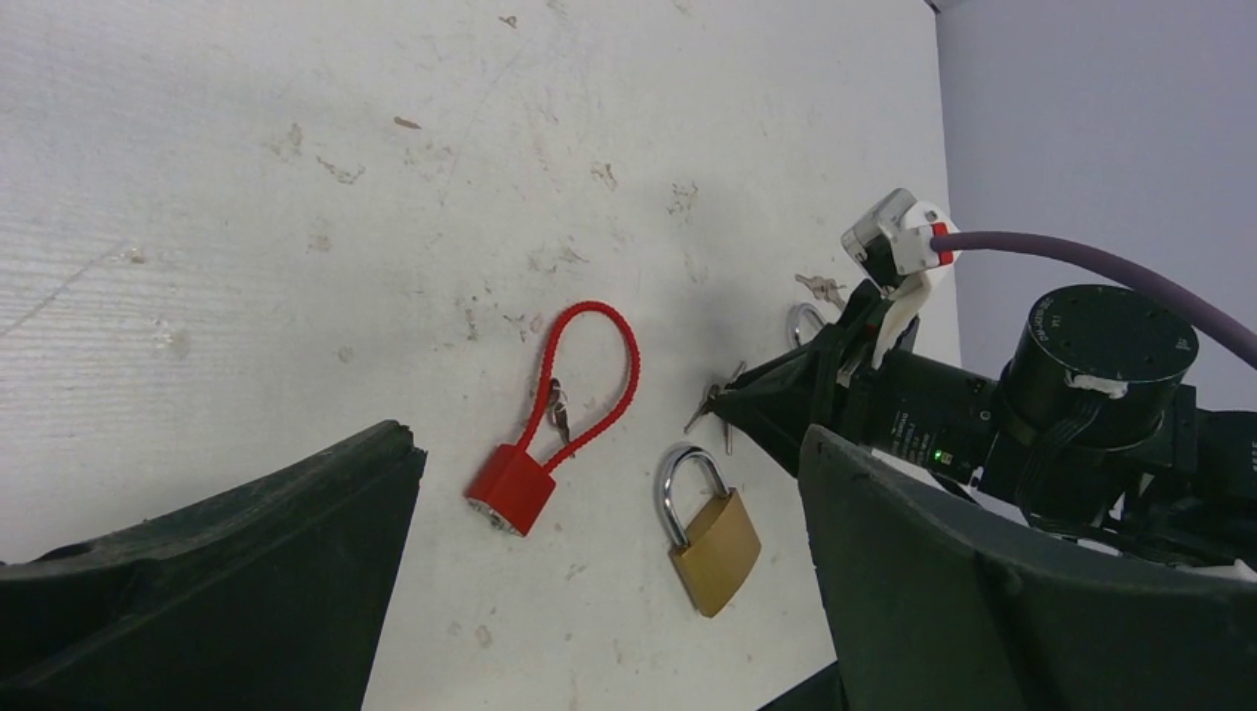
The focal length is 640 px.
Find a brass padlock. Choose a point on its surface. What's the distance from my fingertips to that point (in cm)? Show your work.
Where the fingertips would meet: at (603, 436), depth ≈ 14.9 cm
Brass padlock: at (713, 554), depth ≈ 39.9 cm
Ahead = object depth - fingertip depth = 39.9 - 14.9 = 25.0 cm
Right of the fingertips ≈ 6.0 cm
Down from the fingertips ≈ 10.2 cm
Straight-line distance = sqrt(ahead^2 + right^2 + down^2) = sqrt(25.0^2 + 6.0^2 + 10.2^2) = 27.7 cm
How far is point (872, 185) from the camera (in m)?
0.64
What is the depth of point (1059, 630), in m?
0.06
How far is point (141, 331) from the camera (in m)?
0.22
